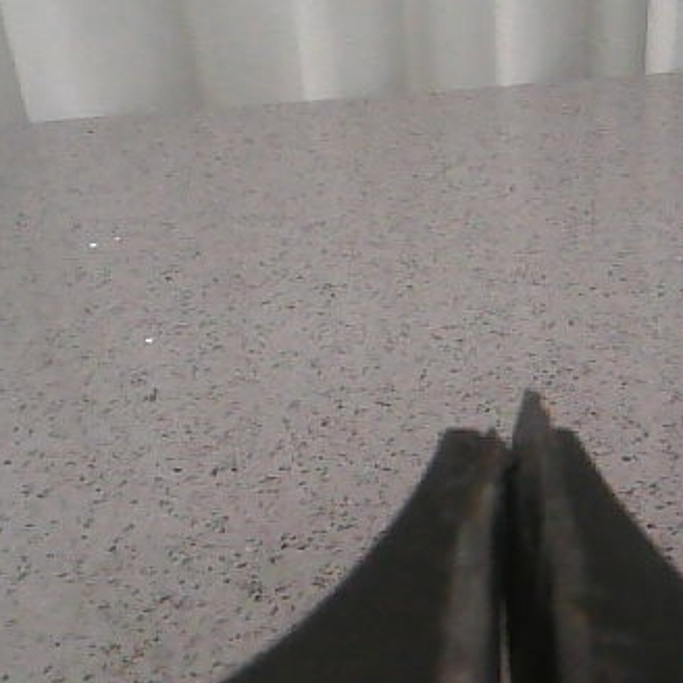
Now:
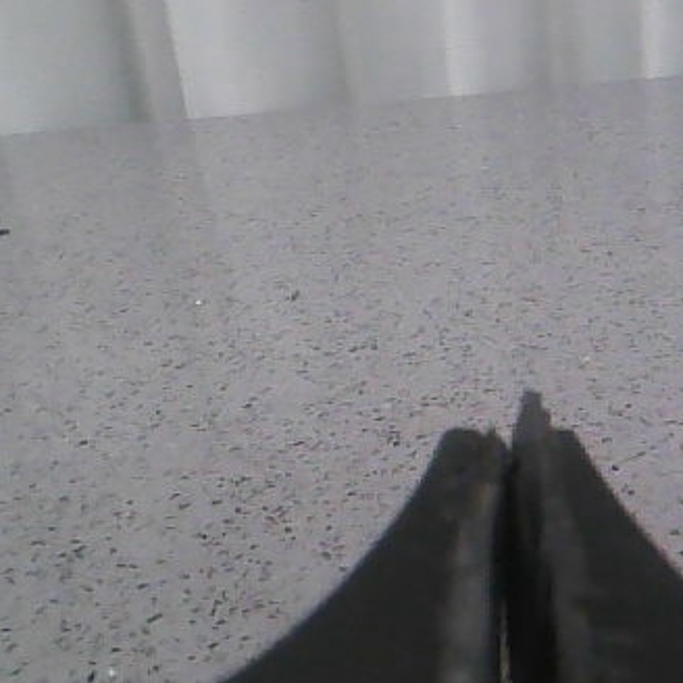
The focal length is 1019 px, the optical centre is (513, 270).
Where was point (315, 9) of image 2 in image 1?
[160, 8]
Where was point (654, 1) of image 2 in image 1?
[508, 9]
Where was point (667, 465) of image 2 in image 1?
hidden
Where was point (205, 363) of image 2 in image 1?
[68, 486]
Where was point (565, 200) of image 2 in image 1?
[418, 261]
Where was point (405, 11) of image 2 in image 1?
[255, 12]
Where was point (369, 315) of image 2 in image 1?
[229, 420]
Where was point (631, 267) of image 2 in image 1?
[479, 356]
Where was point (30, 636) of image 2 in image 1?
out of view
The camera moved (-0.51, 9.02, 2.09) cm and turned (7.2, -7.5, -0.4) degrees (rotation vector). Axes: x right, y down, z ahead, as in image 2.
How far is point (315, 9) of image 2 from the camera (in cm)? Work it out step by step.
Match in image 1: (160, 8)
Lens distortion: small
Corrected for the turn = (160, 8) rotated by (-7.2, 7.5, 0.4) degrees = (311, 146)
Disparity in y = 146 - 9 = 137 px
Pixels from centre = 146 - 270 = -124 px
Depth = (focal length * move down - pixels from centre * move ahead) / disparity = (1019 * 9.02 - (-124) * 2.09) / 137 = (9191.38 - (-259.16)) / 137 = 9450.54 / 137 = 69.0 cm
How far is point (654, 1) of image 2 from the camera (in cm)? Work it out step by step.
Match in image 1: (508, 9)
Lens distortion: small
Corrected for the turn = (508, 9) rotated by (-7.2, 7.5, 0.4) degrees = (642, 141)
Disparity in y = 141 - 1 = 140 px
Pixels from centre = 141 - 270 = -129 px
Depth = (focal length * move down - pixels from centre * move ahead) / disparity = (1019 * 9.02 - (-129) * 2.09) / 140 = (9191.38 - (-269.61)) / 140 = 9460.99 / 140 = 67.6 cm
